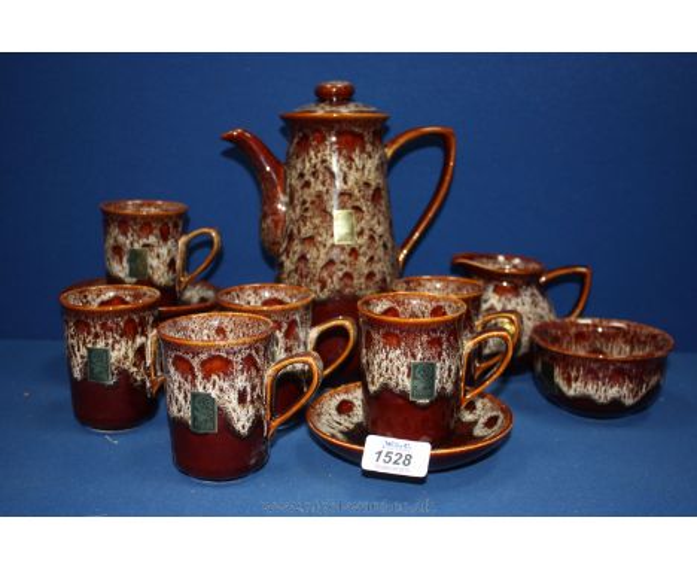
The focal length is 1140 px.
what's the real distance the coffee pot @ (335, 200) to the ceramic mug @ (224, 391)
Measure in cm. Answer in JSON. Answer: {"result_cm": 20.4}
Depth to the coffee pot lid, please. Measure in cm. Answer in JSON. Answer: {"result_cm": 90.3}
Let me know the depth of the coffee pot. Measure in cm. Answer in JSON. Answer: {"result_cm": 89.6}
